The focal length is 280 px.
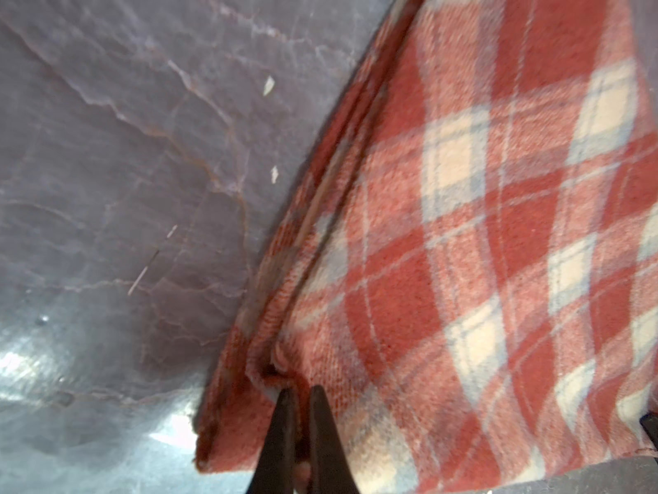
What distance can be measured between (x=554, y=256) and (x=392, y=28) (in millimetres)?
148

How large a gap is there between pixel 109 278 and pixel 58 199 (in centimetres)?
2.5

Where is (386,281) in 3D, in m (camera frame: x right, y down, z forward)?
(0.024, 0.014, 0.126)

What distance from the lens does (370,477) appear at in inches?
5.19

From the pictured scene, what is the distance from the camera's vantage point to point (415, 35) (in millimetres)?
120

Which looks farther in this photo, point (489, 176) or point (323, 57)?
point (489, 176)

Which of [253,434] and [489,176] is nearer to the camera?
[253,434]

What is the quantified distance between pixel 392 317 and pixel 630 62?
0.185 metres

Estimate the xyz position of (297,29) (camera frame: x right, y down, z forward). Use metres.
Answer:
(-0.012, -0.075, 0.101)

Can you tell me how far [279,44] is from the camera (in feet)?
0.323

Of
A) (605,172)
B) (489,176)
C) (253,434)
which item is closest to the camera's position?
(253,434)

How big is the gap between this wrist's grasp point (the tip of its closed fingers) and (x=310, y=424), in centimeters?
1.6

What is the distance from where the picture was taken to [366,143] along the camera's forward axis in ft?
0.380

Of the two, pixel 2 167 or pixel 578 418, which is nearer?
pixel 2 167

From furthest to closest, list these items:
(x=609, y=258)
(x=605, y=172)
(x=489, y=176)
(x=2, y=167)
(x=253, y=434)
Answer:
(x=609, y=258)
(x=605, y=172)
(x=489, y=176)
(x=253, y=434)
(x=2, y=167)

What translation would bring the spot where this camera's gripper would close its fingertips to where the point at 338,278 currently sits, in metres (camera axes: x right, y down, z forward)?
(0.014, -0.038, 0.023)

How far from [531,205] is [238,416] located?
0.554 feet

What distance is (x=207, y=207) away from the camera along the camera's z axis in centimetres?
9.2

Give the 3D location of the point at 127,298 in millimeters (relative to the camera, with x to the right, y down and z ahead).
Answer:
(-65, 15, 83)

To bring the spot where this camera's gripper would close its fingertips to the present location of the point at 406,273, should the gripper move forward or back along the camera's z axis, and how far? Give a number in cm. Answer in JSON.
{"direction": "forward", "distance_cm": 3.5}

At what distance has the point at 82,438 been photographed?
0.081m

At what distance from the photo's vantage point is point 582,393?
214mm

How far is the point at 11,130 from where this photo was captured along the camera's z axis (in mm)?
65

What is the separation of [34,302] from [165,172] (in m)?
0.051

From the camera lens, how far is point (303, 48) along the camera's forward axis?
0.339 feet

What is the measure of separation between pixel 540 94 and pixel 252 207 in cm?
14.6

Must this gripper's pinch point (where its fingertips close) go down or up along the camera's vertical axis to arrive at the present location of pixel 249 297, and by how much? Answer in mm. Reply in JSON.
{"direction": "up", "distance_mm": 32}
